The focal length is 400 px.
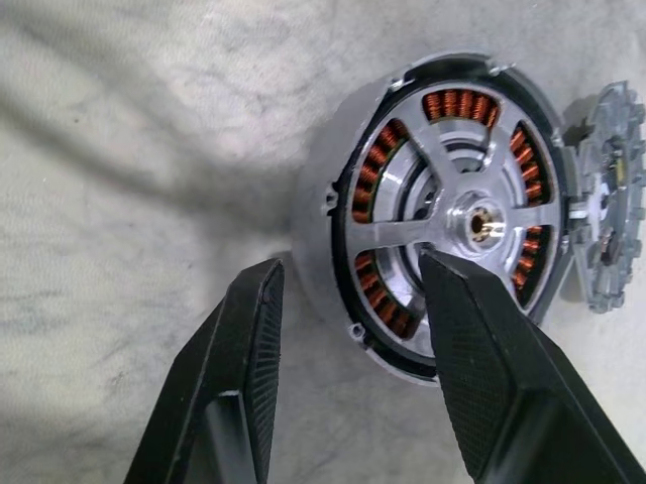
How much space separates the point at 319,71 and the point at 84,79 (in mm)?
60

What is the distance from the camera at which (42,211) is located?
3.34 inches

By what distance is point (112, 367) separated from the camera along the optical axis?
9.4 centimetres

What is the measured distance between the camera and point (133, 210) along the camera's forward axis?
9.3 centimetres

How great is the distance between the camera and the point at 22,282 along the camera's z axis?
84 mm

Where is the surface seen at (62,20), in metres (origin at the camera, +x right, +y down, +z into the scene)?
(-0.055, -0.048, 0.083)

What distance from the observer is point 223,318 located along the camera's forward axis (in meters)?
0.07

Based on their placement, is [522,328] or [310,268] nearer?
[522,328]

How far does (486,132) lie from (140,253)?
10.3cm

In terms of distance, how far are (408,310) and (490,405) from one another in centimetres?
4.9

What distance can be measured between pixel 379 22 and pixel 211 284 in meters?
0.09

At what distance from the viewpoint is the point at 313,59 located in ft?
0.37

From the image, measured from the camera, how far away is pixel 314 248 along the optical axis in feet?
0.34

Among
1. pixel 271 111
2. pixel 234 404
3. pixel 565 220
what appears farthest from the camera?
pixel 565 220

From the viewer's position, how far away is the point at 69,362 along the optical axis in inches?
3.51

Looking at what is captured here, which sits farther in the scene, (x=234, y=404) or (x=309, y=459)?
(x=309, y=459)

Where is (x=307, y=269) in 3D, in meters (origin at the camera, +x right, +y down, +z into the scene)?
(-0.004, 0.007, 0.107)

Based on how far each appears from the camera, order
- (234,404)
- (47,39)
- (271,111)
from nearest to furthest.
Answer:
(234,404) → (47,39) → (271,111)

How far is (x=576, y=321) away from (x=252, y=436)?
0.581 ft

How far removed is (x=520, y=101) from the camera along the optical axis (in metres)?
0.12

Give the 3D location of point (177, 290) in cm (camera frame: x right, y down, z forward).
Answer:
(-3.6, 1.1, 10.0)

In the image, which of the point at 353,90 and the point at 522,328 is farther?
the point at 353,90

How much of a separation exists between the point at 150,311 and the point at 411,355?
0.07 metres
